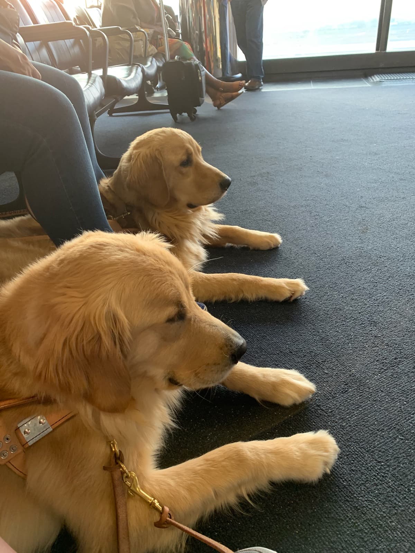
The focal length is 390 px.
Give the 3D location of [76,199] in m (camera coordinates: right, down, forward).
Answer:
(-0.59, -0.35, 1.76)

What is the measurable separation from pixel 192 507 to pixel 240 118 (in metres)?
5.16

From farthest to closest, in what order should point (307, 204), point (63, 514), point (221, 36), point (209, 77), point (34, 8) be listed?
point (221, 36), point (209, 77), point (34, 8), point (307, 204), point (63, 514)

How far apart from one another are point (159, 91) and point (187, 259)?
6289 millimetres

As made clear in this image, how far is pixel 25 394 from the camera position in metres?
0.99

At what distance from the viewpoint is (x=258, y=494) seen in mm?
1235

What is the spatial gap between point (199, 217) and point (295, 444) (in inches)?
59.8

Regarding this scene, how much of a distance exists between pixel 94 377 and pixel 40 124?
47.6 inches

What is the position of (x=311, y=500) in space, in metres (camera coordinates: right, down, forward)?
(0.32, 0.69, 1.21)

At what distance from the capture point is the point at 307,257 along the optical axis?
93.7 inches

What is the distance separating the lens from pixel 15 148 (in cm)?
167

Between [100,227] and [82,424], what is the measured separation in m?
1.03

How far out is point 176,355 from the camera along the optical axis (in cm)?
114

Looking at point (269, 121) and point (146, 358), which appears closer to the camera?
point (146, 358)

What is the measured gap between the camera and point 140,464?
1.15 metres

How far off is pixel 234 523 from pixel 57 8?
608 centimetres

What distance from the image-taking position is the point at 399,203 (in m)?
2.82

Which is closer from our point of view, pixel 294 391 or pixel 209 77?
pixel 294 391

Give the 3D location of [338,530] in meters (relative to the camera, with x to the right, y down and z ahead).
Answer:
(0.38, 0.73, 1.13)

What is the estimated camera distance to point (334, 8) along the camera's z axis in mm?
7910

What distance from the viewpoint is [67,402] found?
1.01m

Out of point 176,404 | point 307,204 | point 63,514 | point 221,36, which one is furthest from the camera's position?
point 221,36

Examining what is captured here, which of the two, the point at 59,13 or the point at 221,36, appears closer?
the point at 59,13
